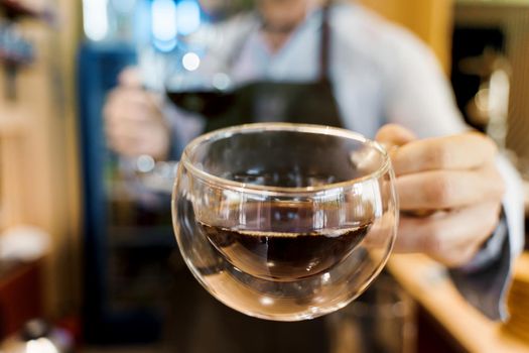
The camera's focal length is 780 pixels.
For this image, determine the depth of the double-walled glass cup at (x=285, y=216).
29.4 centimeters.
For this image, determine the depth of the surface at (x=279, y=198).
28.7 centimeters.
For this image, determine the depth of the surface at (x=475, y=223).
38.6 centimeters.
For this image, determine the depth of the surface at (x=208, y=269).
31.9 centimeters.
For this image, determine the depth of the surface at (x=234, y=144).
35.2 centimeters.
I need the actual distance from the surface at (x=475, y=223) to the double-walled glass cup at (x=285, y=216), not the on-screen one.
13.3 centimeters.
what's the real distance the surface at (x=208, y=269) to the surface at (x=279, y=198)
5.3 centimeters.
